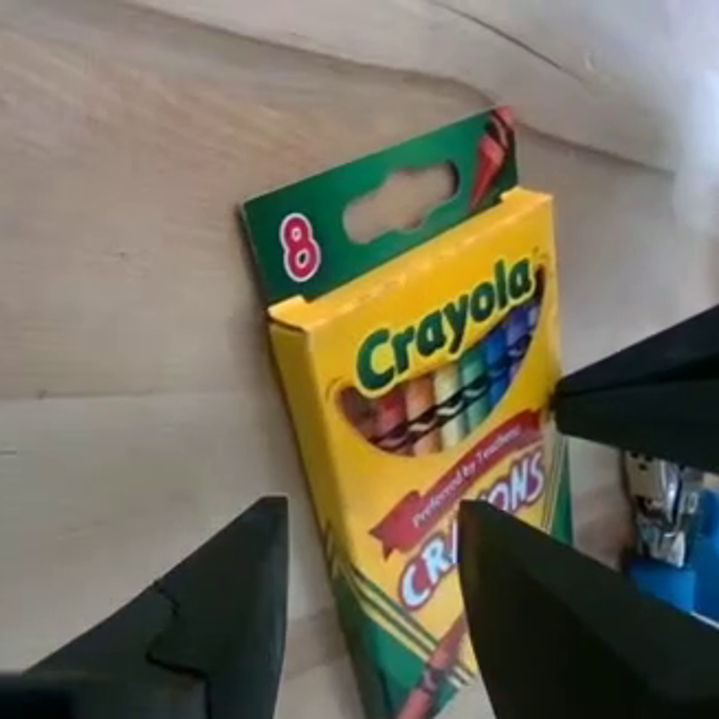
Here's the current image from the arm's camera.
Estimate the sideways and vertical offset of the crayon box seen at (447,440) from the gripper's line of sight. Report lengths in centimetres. 1.6cm to the right and 0.2cm up
